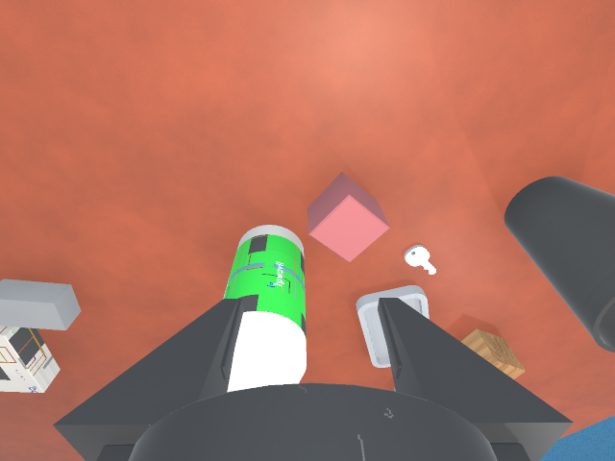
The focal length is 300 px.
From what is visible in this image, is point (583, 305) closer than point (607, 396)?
Yes

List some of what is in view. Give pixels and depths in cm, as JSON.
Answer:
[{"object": "block", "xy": [37, 304], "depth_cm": 27.0}, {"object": "cup", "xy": [571, 247], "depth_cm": 18.7}, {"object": "key", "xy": [419, 257], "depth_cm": 27.7}, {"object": "cube", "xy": [346, 218], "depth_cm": 20.7}, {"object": "bottle", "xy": [269, 308], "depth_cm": 18.0}, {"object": "box", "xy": [25, 361], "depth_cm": 31.1}]

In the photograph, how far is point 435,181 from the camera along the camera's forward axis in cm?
23.9

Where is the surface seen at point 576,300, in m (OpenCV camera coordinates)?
(0.163, 0.042, 0.181)

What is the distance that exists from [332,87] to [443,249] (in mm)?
175

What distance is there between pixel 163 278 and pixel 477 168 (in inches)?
11.49

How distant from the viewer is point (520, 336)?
1.153ft

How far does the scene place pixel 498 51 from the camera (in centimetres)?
19.0

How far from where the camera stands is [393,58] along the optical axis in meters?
0.191

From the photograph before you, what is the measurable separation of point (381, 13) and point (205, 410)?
213mm

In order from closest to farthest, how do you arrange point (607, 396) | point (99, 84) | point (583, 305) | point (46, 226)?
point (583, 305) < point (99, 84) < point (46, 226) < point (607, 396)

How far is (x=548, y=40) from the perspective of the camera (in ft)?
0.617

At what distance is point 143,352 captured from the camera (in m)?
0.350

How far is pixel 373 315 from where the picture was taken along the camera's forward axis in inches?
12.60

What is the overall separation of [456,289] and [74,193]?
356mm

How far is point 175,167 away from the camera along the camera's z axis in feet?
0.746

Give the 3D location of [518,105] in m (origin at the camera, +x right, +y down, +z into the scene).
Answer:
(0.147, -0.088, 0.209)

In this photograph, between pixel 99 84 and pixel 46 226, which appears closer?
pixel 99 84
